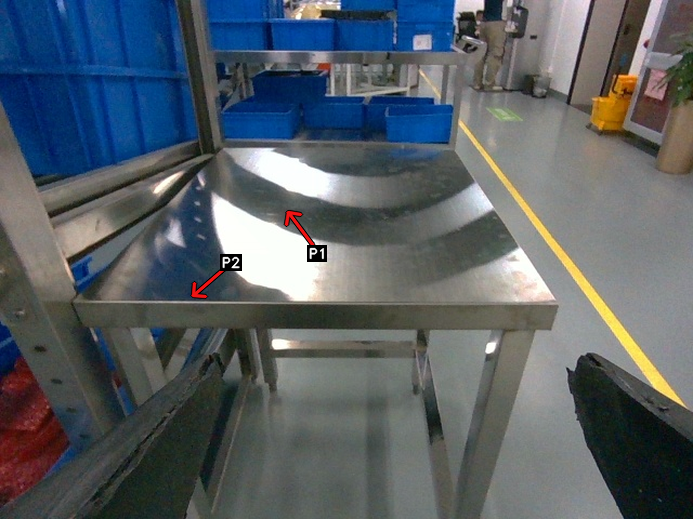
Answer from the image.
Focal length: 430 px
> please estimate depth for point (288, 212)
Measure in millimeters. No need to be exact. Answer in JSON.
{"answer_mm": 701}
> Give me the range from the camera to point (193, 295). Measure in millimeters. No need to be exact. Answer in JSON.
{"answer_mm": 492}
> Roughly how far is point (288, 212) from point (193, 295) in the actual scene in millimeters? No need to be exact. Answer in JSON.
{"answer_mm": 254}
